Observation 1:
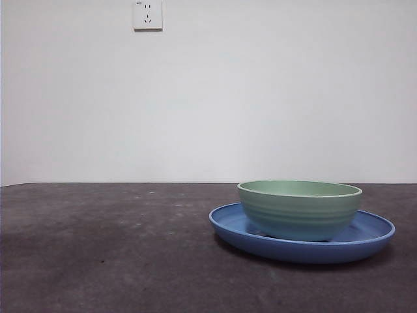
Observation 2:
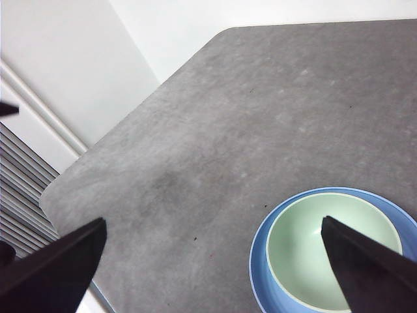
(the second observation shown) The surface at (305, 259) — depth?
371 mm
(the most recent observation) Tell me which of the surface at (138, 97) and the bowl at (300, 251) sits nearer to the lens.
The bowl at (300, 251)
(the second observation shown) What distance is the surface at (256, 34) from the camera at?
872 mm
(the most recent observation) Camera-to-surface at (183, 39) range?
1169 mm
